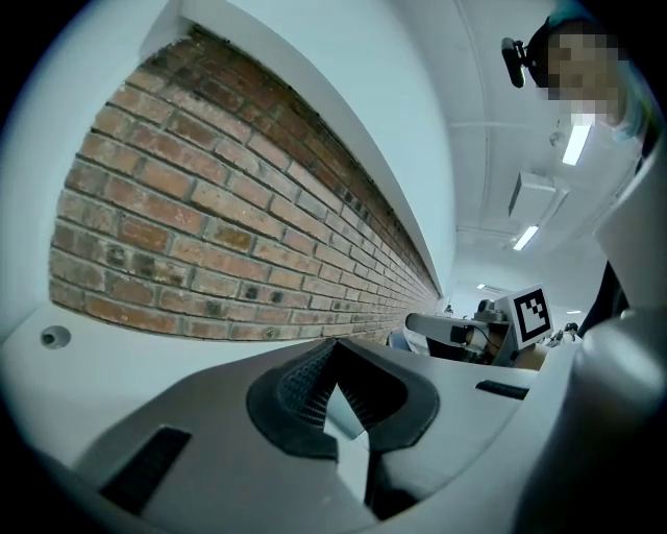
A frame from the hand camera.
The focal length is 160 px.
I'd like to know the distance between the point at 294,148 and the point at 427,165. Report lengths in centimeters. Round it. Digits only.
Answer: 84
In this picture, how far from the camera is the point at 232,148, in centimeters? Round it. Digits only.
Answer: 27
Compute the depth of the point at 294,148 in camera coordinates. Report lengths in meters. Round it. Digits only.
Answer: 0.38
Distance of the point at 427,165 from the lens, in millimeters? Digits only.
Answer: 791
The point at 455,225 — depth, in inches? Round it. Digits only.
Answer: 117
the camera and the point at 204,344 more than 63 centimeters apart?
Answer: no
